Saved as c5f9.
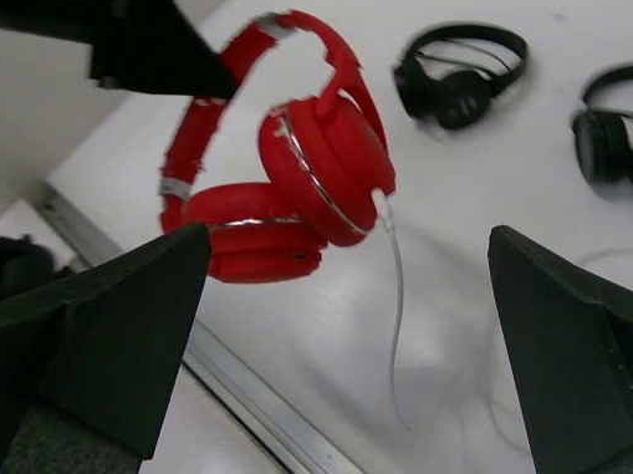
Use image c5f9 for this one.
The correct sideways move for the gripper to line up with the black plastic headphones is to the right.
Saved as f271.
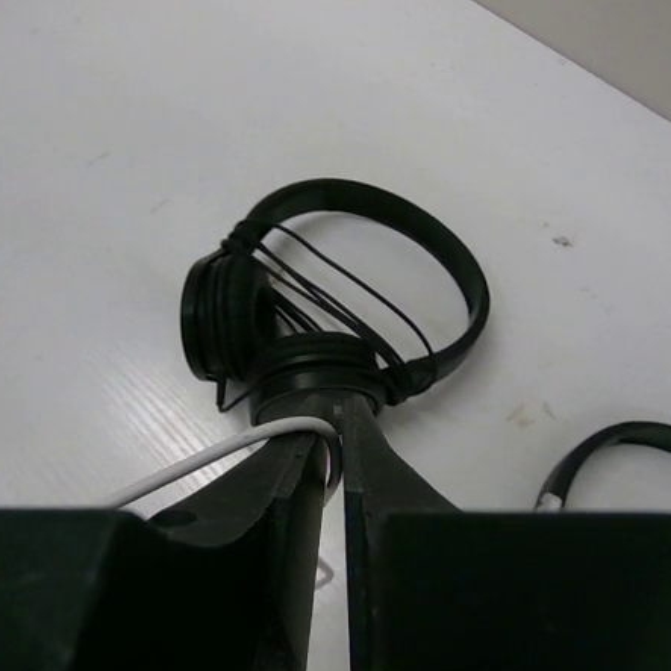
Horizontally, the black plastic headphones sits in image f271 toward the left.
